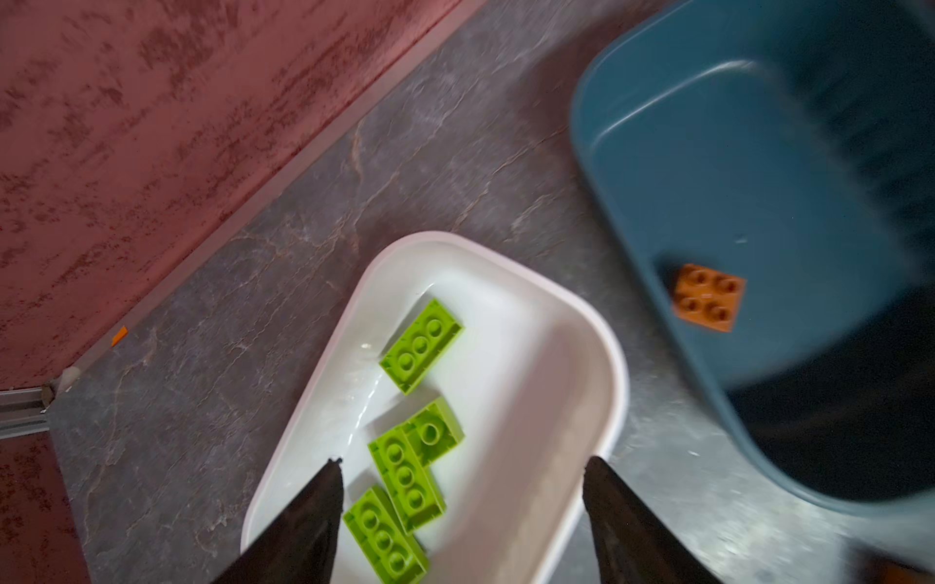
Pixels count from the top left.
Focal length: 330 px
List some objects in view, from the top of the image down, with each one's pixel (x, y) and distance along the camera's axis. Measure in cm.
1. orange toy brick: [710, 298]; 19.7 cm
2. green toy brick: [409, 359]; 24.7 cm
3. white plastic tray: [535, 381]; 23.2 cm
4. green toy brick: [433, 431]; 23.2 cm
5. green toy brick: [414, 494]; 23.5 cm
6. green toy brick: [394, 554]; 22.8 cm

